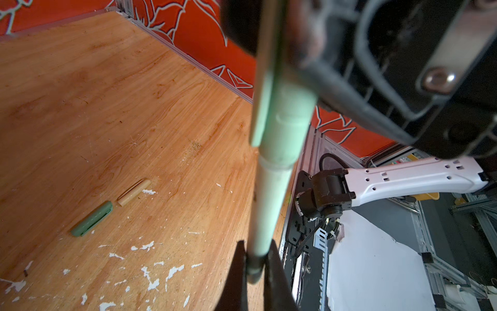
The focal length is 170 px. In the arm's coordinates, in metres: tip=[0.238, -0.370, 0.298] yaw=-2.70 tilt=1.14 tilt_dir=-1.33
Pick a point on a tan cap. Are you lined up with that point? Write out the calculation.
Tan cap: pixel (133, 192)
Going straight down, the gripper lands at: (189, 275)
Error right in the image ~ -0.123 m
Error up in the image ~ 0.114 m
Image right, in the arm's axes = (cos(yaw), sin(yaw)) = (cos(-2.70), sin(-2.70)) = (-0.904, -0.427)
Image up, in the arm's axes = (-sin(yaw), cos(yaw)) = (0.427, -0.904)
Move = error right * image right + error up * image up = -0.123 * (-0.904, -0.427) + 0.114 * (0.427, -0.904) = (0.160, -0.051) m
Target = tip + move = (0.238, -0.370) + (0.160, -0.051) = (0.398, -0.421) m
Length of the move = sqrt(0.160**2 + (-0.051)**2) = 0.168 m
Lined up (within 0.02 m)? 0.168 >= 0.02, so no
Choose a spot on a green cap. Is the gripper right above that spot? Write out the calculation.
Green cap: pixel (91, 219)
Going straight down, the gripper lands at: (189, 275)
Error right in the image ~ -0.165 m
Error up in the image ~ 0.066 m
Image right, in the arm's axes = (cos(yaw), sin(yaw)) = (cos(-2.70), sin(-2.70)) = (-0.904, -0.427)
Image up, in the arm's axes = (-sin(yaw), cos(yaw)) = (0.427, -0.904)
Move = error right * image right + error up * image up = -0.165 * (-0.904, -0.427) + 0.066 * (0.427, -0.904) = (0.177, 0.011) m
Target = tip + move = (0.238, -0.370) + (0.177, 0.011) = (0.415, -0.359) m
Length of the move = sqrt(0.177**2 + 0.011**2) = 0.177 m
Lined up (within 0.02 m)? 0.177 >= 0.02, so no
